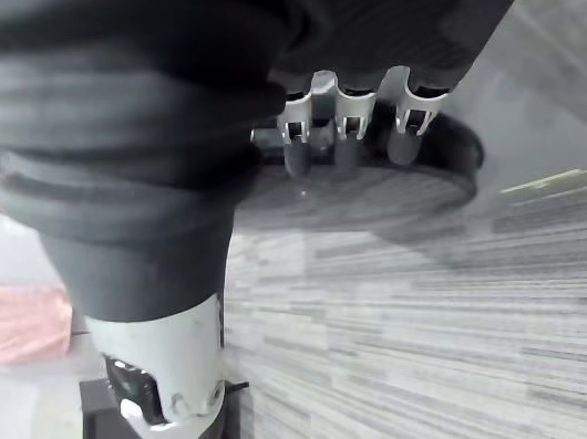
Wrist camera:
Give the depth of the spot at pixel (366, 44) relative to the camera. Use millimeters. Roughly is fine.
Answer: 66 millimetres.
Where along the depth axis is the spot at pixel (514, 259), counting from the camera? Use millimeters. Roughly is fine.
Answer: 579 millimetres.
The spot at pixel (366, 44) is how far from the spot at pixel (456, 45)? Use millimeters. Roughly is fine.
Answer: 21 millimetres.
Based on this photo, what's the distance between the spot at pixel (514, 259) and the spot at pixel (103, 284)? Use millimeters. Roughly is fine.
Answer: 672 millimetres.
